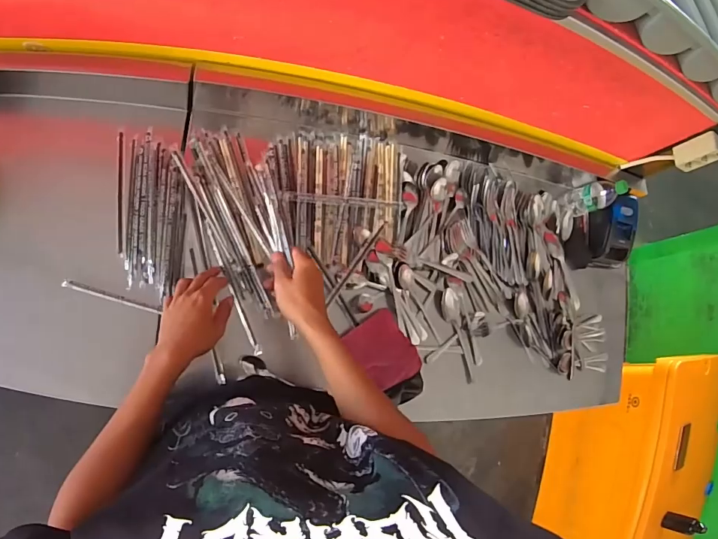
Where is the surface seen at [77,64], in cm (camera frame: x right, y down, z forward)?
(-41.7, -31.4, 55.3)

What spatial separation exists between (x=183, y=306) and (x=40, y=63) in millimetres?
451

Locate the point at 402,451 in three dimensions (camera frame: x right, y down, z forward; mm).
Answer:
(40, 147, 356)

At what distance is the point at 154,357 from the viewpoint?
0.48m

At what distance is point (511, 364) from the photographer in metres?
0.84

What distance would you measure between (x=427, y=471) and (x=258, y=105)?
2.028 ft

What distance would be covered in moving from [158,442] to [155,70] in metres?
0.52

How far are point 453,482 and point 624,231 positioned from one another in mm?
820

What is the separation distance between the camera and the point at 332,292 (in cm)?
70.1

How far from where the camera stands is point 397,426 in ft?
1.59

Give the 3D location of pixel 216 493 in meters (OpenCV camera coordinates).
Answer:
(-0.092, 0.161, 0.288)

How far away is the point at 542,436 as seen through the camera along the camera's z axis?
74.27 inches

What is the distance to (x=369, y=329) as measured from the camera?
2.318 ft

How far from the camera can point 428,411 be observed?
29.88 inches

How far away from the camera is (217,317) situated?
558mm

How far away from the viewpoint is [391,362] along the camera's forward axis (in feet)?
2.28
